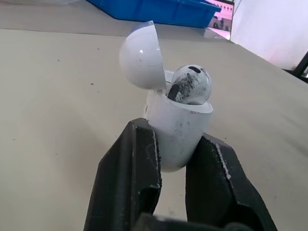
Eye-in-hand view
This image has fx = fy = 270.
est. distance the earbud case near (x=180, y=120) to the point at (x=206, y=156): 1.5 centimeters
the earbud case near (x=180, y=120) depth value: 7.7 centimeters
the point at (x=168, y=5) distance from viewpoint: 54.1 centimeters
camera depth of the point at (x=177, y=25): 62.3 centimeters
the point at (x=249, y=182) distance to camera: 7.1 centimeters
